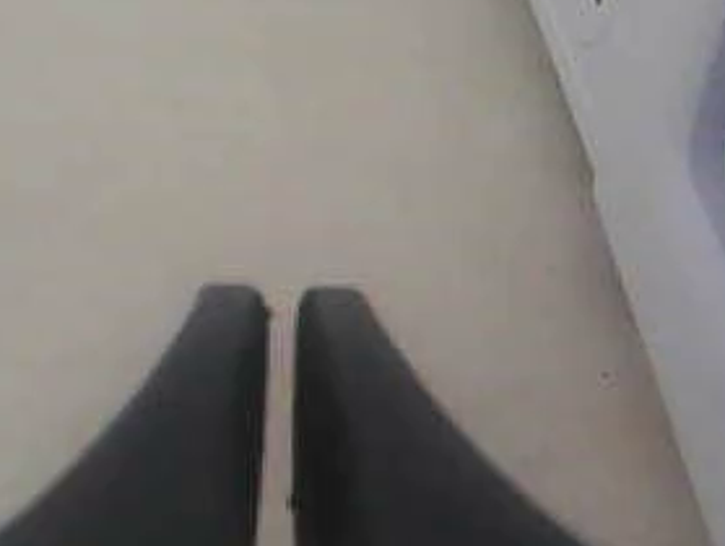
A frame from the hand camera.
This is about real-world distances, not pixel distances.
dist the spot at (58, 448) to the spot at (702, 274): 18 cm
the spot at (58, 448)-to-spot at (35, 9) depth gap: 16 cm
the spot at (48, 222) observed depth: 42 cm
